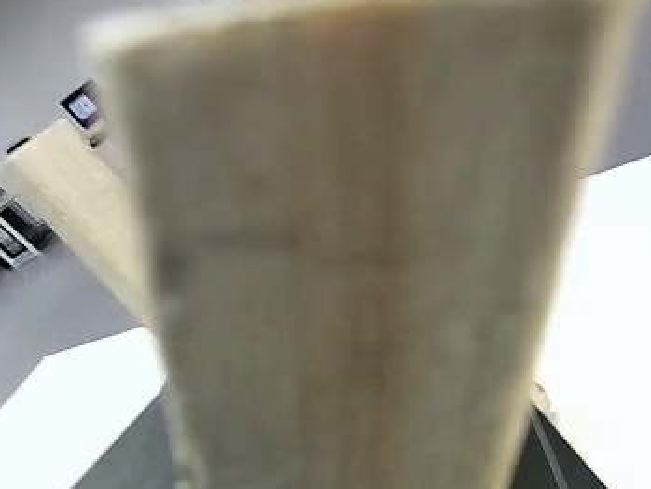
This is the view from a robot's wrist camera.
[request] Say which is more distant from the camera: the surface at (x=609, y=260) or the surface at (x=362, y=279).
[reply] surface at (x=609, y=260)
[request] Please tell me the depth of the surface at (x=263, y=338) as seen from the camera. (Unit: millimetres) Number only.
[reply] 46
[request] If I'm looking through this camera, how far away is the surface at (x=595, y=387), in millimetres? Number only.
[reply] 262
